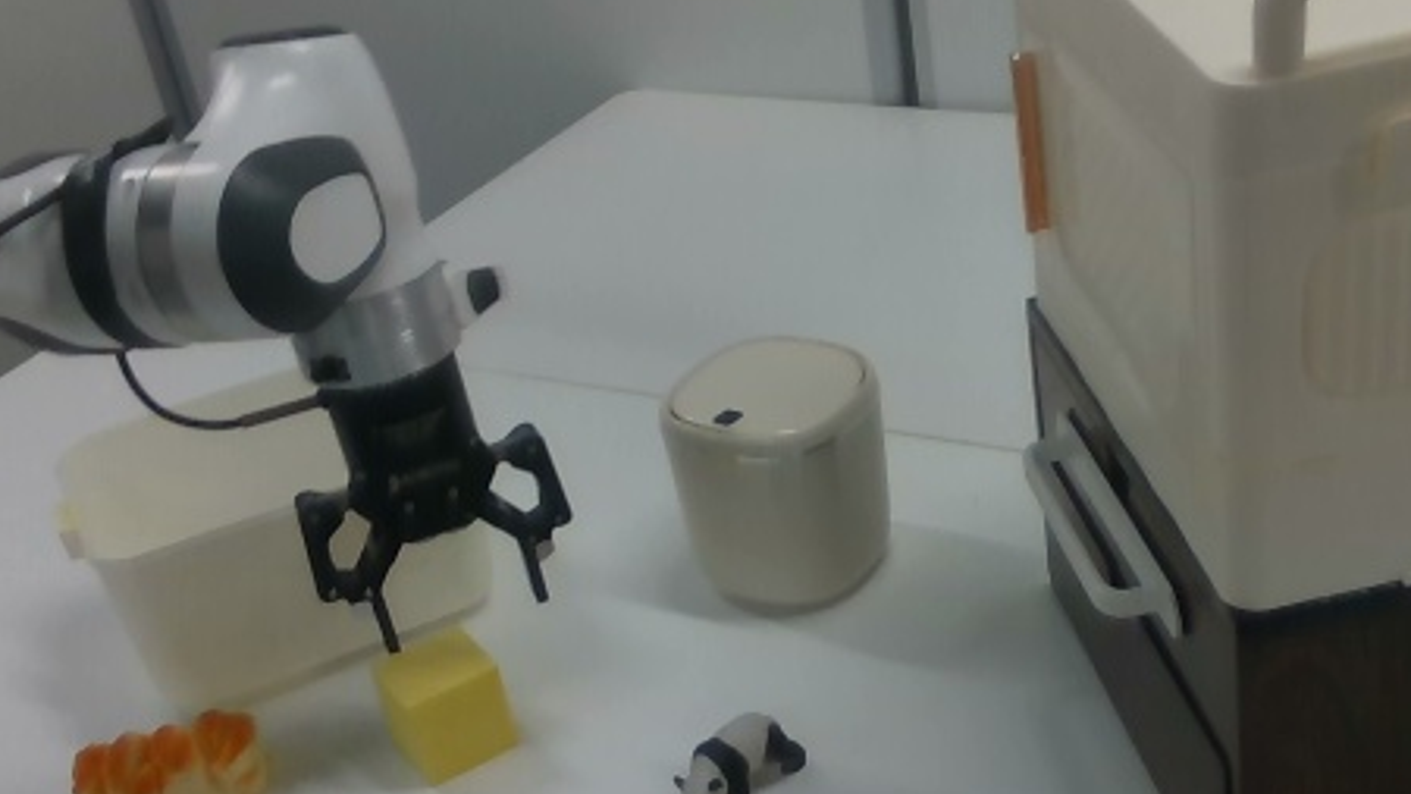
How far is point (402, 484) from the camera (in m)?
1.07
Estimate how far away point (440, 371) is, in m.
1.04
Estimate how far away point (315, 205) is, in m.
0.90
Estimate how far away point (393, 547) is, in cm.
107.1
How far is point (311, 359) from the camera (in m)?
1.01
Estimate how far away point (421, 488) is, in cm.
107.0
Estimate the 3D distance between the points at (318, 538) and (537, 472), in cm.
12.7
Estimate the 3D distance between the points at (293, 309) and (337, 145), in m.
0.09
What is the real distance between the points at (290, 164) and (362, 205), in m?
0.05
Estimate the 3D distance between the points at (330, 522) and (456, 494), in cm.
7.1
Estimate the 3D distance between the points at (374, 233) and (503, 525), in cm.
20.7
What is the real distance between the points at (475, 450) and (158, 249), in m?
0.23
